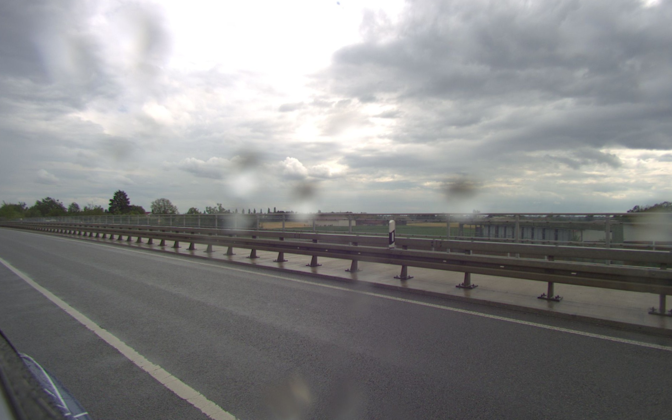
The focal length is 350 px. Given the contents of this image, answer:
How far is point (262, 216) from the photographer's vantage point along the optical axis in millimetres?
15699

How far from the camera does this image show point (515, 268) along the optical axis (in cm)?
573

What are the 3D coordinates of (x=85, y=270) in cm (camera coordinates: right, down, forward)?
(-673, 157, 944)

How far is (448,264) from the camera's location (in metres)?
6.40

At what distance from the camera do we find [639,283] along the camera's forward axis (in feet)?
15.2

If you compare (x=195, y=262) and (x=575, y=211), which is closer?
(x=575, y=211)

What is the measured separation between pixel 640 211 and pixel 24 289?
12.5 meters

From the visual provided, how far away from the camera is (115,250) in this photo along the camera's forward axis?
14.8 metres

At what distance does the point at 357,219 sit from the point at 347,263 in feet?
10.1

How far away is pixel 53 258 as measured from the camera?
11.9 metres

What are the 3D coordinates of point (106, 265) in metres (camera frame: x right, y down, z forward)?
(-6.62, 1.56, 10.12)

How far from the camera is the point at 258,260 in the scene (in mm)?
10306

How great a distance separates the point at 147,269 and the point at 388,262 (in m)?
6.45

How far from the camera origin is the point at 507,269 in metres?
5.79

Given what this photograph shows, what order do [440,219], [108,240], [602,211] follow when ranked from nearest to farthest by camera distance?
[602,211] → [440,219] → [108,240]

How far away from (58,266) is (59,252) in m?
4.67

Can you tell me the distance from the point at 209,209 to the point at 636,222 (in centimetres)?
7339

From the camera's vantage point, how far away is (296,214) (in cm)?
1425

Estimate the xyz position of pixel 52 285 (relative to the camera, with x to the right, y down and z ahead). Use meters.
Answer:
(-5.97, 1.54, 7.41)

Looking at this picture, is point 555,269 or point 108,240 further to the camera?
point 108,240

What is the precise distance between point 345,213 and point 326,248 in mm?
4163

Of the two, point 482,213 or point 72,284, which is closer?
point 72,284

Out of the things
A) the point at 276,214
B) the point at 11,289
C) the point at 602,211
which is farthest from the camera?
the point at 276,214
